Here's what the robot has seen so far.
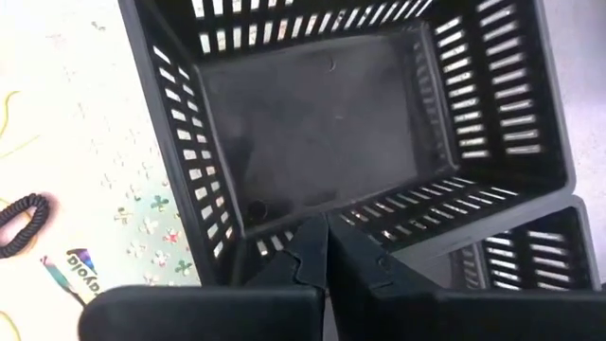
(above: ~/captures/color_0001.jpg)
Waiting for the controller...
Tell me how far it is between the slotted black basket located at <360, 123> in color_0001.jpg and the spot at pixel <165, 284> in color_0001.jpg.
around 12.4 centimetres
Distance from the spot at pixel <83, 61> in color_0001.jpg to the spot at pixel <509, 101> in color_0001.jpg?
around 19.3 centimetres
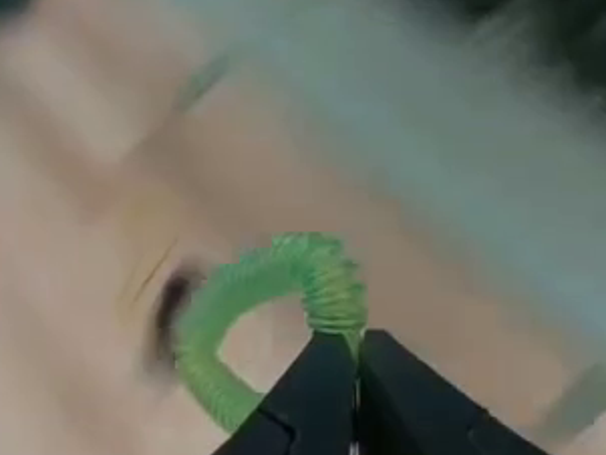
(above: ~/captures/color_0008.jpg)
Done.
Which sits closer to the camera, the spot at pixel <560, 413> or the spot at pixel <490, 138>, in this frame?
the spot at pixel <560, 413>
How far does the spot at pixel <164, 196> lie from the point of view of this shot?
around 42.0 centimetres
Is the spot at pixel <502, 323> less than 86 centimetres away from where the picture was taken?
yep
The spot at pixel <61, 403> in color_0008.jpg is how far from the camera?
around 37.4 centimetres
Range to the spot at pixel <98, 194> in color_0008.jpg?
around 42.9 centimetres
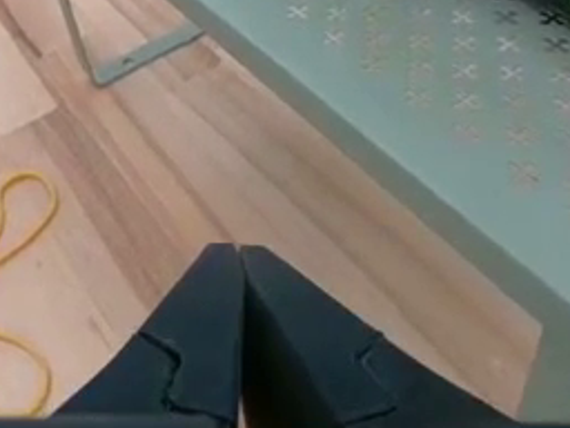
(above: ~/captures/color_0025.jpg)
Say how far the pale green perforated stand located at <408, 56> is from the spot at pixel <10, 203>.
around 25.1 centimetres
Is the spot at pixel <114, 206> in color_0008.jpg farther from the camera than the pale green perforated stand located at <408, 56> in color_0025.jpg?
yep
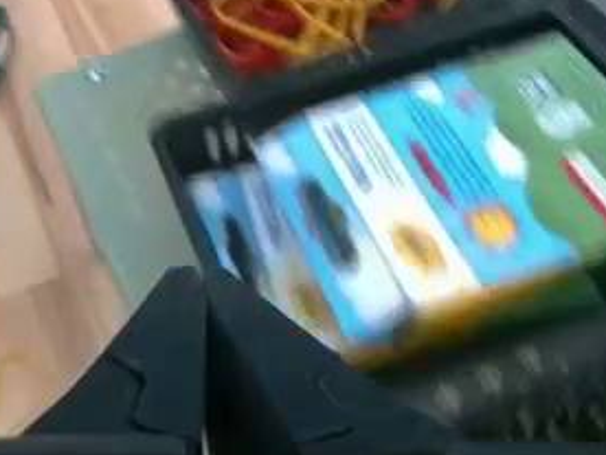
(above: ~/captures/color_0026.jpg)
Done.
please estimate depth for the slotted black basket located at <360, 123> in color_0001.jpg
around 16.3 centimetres
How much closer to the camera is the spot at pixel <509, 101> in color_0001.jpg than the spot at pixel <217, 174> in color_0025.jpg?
23.0 centimetres
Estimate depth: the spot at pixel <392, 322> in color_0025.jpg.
around 32.0 centimetres
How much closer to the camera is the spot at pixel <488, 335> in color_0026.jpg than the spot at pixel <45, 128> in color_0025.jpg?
18.4 centimetres
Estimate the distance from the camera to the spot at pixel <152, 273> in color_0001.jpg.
around 13.8 centimetres
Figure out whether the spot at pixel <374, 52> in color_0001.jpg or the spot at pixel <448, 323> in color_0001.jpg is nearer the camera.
the spot at pixel <448, 323> in color_0001.jpg
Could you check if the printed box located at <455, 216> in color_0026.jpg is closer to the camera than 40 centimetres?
yep
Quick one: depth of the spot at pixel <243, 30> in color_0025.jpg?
around 20.8 centimetres
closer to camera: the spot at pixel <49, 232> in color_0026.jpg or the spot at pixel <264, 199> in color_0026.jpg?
the spot at pixel <264, 199> in color_0026.jpg
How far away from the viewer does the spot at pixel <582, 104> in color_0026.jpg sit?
around 24.3 centimetres
